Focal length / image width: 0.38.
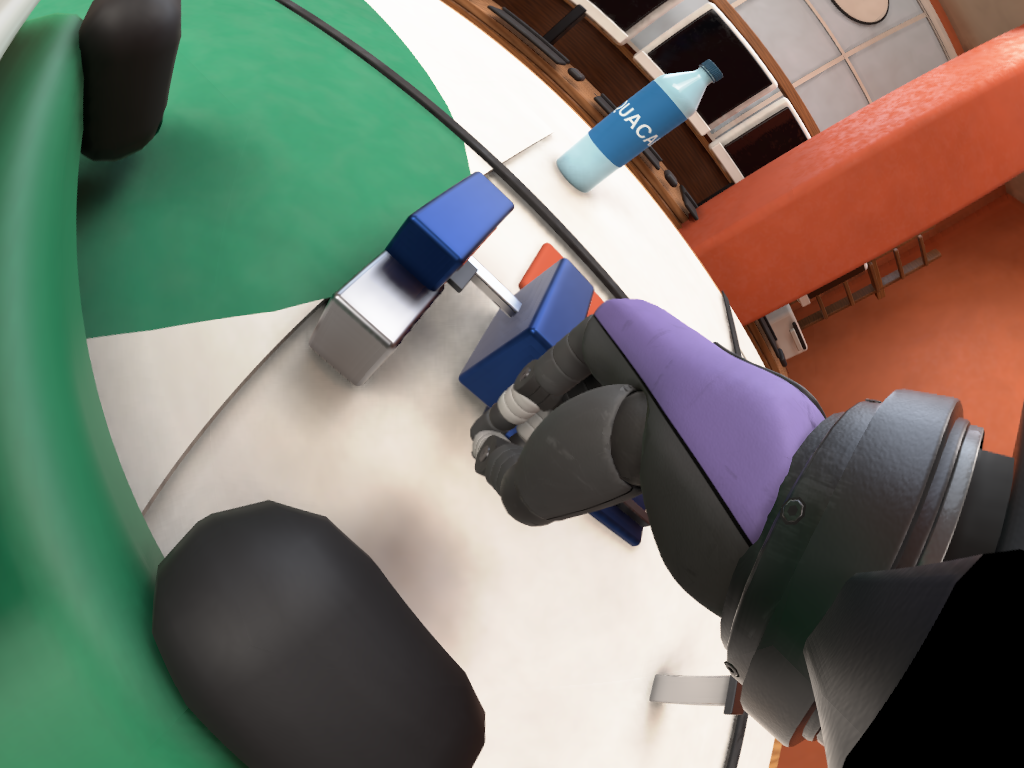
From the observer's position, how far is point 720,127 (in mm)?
2151

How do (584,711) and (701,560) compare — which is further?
(584,711)

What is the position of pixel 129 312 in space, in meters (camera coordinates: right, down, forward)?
(-0.186, -0.035, 0.119)

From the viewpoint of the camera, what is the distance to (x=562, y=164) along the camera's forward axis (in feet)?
1.740

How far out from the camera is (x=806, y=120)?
1422 millimetres

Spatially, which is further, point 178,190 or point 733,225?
point 733,225

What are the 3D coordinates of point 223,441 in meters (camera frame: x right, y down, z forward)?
(-0.136, 0.027, 0.145)

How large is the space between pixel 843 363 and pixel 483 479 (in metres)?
3.277

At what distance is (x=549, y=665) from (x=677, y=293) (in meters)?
0.673

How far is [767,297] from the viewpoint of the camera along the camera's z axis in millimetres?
1409

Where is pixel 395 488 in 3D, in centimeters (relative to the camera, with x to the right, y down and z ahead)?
(-6.3, 5.7, 19.8)

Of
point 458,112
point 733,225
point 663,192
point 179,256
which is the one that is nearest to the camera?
point 179,256

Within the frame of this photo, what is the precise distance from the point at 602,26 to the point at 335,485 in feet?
7.433

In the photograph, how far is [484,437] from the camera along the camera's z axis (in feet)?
0.536

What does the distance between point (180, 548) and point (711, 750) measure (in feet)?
1.887

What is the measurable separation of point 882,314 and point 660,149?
2276mm

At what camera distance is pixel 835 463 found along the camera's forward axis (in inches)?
1.55

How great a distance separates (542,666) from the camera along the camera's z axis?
0.207 metres

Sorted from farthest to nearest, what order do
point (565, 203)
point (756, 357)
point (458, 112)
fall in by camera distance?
point (756, 357)
point (565, 203)
point (458, 112)

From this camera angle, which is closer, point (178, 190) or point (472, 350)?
point (178, 190)

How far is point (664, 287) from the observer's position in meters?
0.646

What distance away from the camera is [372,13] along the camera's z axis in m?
0.387

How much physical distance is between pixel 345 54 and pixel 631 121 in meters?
0.388
